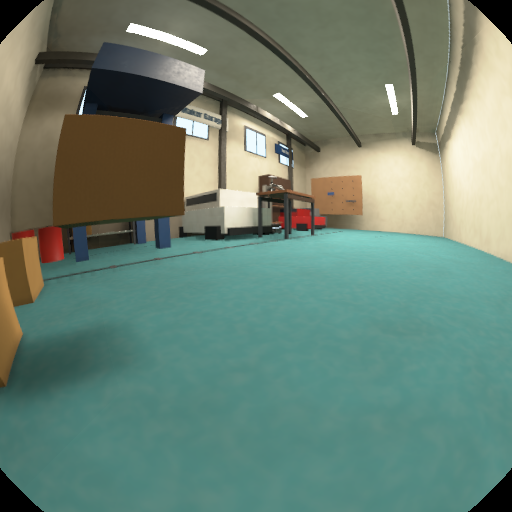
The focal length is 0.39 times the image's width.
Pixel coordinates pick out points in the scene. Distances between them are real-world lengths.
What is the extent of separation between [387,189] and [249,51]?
688.4 centimetres

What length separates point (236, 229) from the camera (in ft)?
11.703

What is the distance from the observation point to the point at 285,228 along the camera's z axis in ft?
11.311

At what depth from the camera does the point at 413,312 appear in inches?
23.90

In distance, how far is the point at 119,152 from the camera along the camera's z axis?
1.059 feet

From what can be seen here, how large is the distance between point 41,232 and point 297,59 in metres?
5.830

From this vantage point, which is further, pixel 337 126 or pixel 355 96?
pixel 337 126

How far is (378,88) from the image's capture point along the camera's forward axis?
3.388 metres

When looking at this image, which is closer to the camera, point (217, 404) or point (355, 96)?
point (217, 404)

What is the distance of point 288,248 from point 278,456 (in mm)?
2251

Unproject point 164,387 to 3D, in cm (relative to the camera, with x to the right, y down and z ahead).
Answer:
(-20.0, 28.8, 34.1)

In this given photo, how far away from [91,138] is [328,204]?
824.9 cm

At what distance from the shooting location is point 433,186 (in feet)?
17.123

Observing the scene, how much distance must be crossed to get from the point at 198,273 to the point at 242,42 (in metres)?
4.626

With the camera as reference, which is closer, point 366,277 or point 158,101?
point 366,277

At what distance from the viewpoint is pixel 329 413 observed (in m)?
0.276

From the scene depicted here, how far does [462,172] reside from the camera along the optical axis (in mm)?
2846

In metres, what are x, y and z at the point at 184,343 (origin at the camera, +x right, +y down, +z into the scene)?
(-0.209, 0.256, 0.522)

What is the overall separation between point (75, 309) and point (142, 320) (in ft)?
1.344

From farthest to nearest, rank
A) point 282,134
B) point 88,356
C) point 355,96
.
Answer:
point 282,134
point 355,96
point 88,356

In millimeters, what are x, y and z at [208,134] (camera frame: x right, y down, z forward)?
(-1287, -3291, 4640)

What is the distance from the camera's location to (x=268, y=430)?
0.253 m

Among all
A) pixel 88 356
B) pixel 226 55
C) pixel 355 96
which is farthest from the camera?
pixel 355 96
